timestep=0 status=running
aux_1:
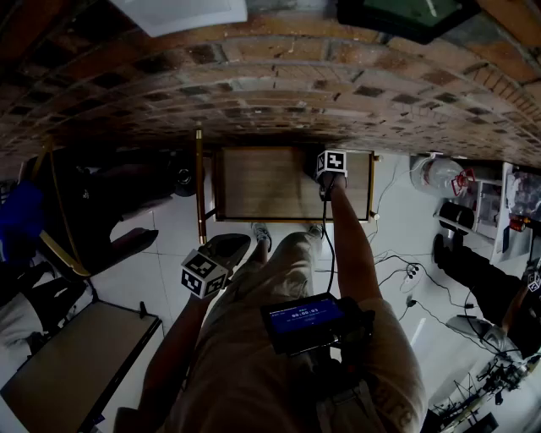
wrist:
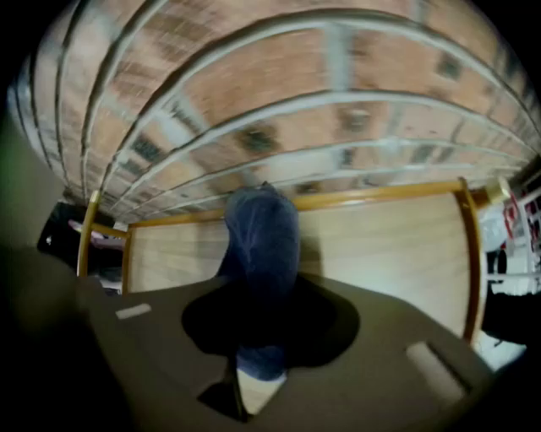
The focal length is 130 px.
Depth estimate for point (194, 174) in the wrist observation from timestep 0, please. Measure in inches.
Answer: 6.8 in.
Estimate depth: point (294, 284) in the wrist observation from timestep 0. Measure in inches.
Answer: 3.3 in.
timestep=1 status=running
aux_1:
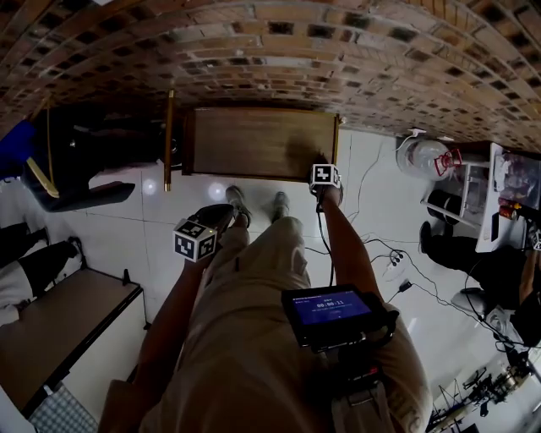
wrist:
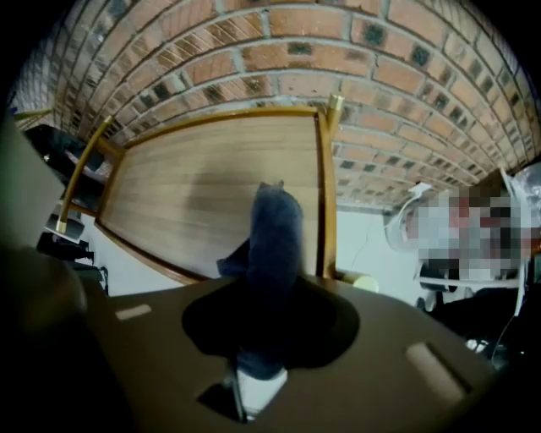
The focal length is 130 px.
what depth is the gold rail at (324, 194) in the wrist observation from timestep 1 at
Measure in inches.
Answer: 5.4 in.
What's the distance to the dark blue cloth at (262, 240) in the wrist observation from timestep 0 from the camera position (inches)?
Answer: 3.3 in.
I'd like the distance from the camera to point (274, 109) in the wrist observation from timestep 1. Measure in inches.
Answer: 7.4 in.
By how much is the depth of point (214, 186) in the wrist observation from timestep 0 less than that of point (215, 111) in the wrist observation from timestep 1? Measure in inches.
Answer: 2.1 in.
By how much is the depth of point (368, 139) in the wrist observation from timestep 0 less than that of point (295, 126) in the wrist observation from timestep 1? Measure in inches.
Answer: 2.7 in.
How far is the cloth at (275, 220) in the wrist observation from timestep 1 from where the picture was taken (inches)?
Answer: 3.4 in.
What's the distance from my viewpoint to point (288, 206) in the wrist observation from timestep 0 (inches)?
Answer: 3.7 in.
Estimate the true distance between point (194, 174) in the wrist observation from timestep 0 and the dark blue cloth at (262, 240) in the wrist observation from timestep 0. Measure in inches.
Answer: 6.3 in.
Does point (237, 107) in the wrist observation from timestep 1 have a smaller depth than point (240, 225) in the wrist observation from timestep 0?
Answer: No.
